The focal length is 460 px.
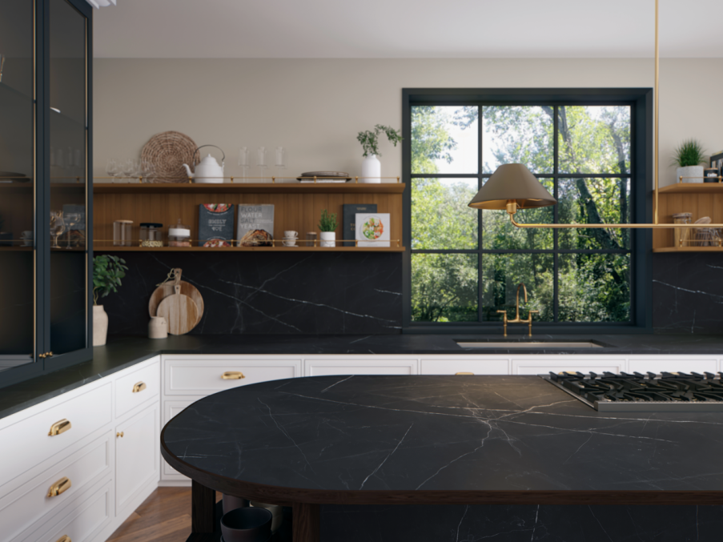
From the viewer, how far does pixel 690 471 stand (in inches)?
36.6

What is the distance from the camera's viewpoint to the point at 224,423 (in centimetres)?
124

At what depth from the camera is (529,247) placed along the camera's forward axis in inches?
135

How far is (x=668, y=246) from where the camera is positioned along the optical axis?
3291 millimetres

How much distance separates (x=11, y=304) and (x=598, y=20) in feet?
11.1

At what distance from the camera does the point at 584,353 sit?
2.61 m

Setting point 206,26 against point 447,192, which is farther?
point 447,192

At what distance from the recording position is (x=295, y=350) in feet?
8.64

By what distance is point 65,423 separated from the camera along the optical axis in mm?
1795

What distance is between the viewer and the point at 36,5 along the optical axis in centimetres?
198

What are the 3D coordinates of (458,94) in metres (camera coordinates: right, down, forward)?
(0.69, -1.26, 3.32)

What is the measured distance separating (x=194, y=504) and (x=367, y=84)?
2.88 meters

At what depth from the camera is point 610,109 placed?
135 inches

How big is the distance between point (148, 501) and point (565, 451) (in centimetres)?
230

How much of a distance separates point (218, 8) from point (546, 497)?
2.88m

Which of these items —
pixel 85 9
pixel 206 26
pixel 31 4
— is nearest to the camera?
pixel 31 4

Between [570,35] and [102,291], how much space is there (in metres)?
3.56

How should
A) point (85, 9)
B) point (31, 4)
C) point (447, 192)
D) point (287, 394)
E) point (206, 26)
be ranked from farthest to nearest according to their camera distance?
point (447, 192) > point (206, 26) > point (85, 9) > point (31, 4) > point (287, 394)

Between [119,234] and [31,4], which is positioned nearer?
[31,4]

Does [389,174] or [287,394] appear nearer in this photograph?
[287,394]

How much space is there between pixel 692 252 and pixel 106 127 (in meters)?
4.26

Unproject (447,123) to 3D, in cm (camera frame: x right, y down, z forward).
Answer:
(64, -109, 344)

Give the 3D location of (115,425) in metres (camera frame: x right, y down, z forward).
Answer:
(-1.14, 0.72, 2.17)
